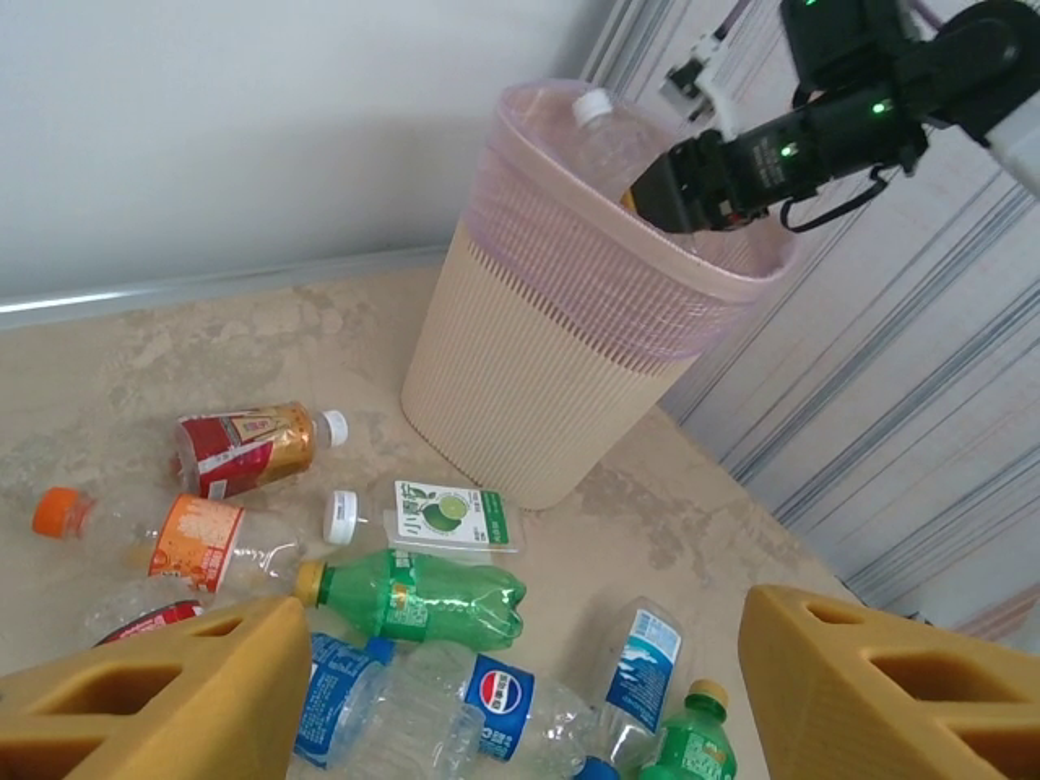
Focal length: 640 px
The bin is at a depth of 464 millimetres.
Measured end to end, the green bottle at (395, 593) is approximately 153 millimetres.
The span of the green bottle at (395, 593) from edge to edge is 57 millimetres.
